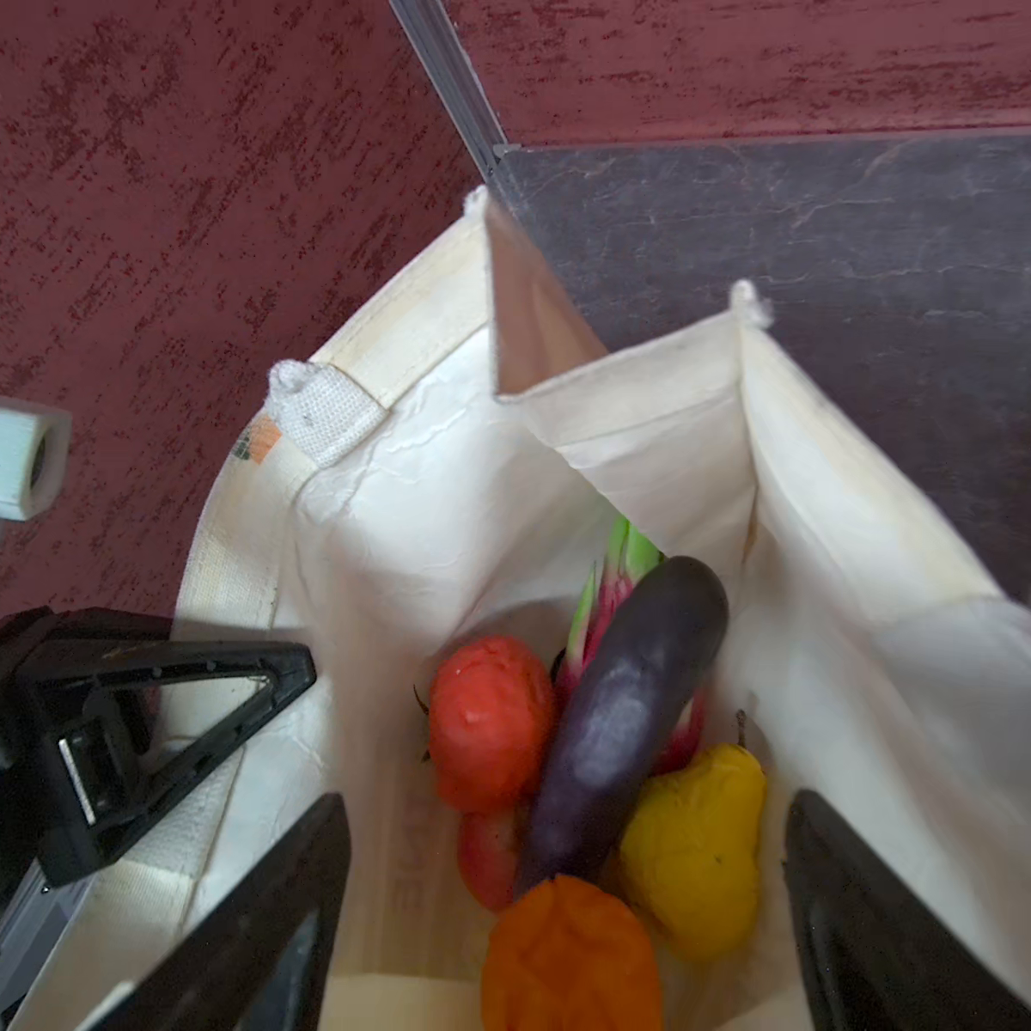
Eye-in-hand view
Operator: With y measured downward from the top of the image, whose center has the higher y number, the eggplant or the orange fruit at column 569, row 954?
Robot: the orange fruit
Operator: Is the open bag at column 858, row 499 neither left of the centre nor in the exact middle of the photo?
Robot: yes
